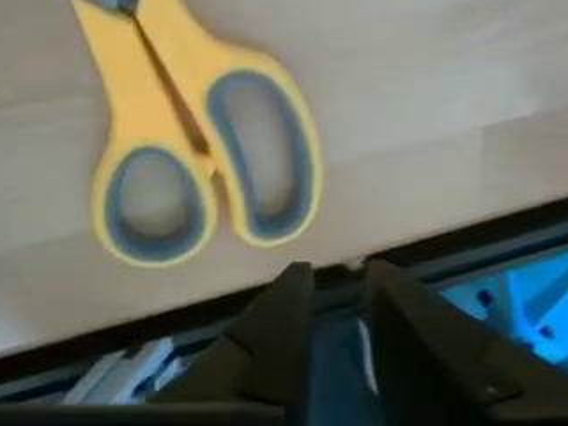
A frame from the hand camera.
Give me the depth of pixel <13, 198>. Report lengths in cm. Format: JSON
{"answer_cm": 17.7}
Guess how far pixel <269, 128> is from the lens. Report lengths in cm. Format: JSON
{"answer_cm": 18.5}
I need to know which of pixel <234, 92> and pixel <259, 204> is farther from the camera. Format: JSON
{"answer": "pixel <259, 204>"}
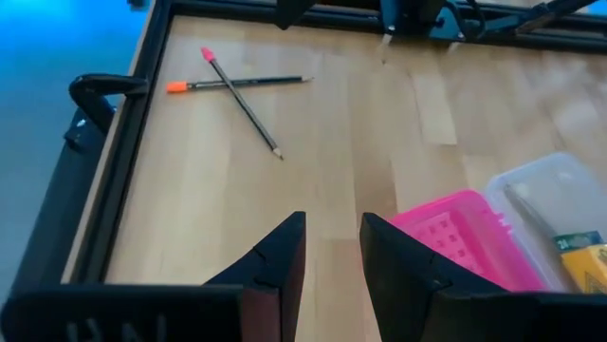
Give me the depth of pixel <266, 112>. Report lengths in cm. Format: JSON
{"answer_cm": 37.7}
Guess how far pixel <524, 85> is from the lens. Report lengths in cm. Format: JSON
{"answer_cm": 45.3}
I need to know which of pixel <335, 161> and pixel <241, 41> is farther from the camera. Format: JSON
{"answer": "pixel <241, 41>"}
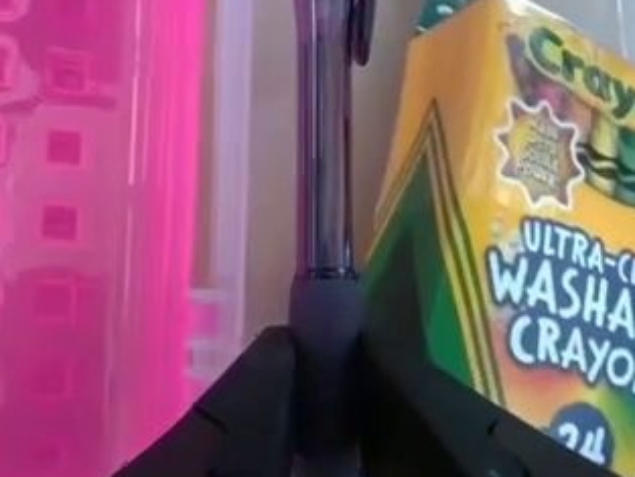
Give me the depth of pixel <116, 159>. Report lengths in cm. Format: JSON
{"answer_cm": 14.9}
Guess how far pixel <220, 175> is from the lens. Report lengths in cm. Format: JSON
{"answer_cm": 15.6}
